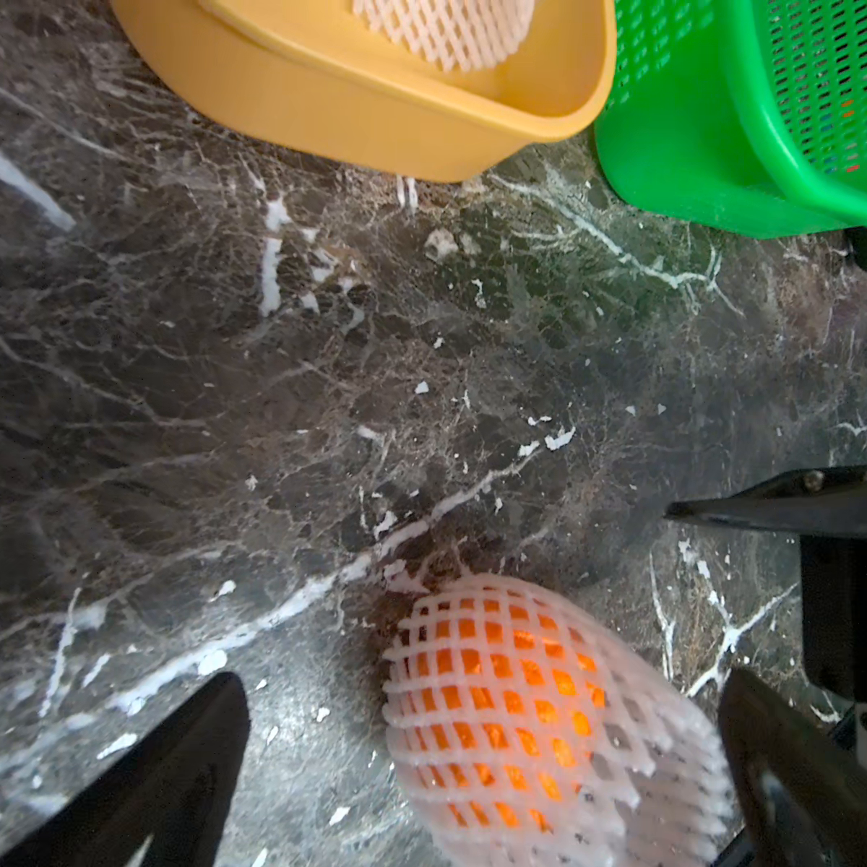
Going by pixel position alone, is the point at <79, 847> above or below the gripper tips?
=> Below
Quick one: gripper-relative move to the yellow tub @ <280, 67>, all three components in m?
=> 0.049 m left / 0.107 m up / 0.083 m forward
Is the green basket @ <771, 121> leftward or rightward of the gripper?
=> Right
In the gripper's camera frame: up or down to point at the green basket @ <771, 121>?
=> Up
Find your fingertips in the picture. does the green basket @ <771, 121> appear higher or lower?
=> Higher
